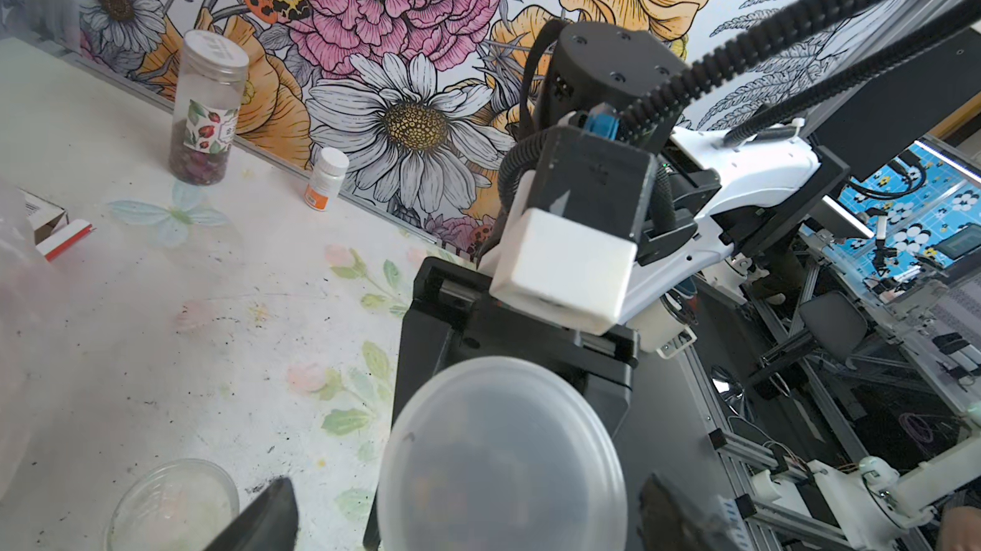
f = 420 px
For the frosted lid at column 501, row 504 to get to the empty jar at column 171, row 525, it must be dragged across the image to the left.
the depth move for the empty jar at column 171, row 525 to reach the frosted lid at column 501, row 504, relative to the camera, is closer
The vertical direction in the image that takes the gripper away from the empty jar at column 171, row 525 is up.
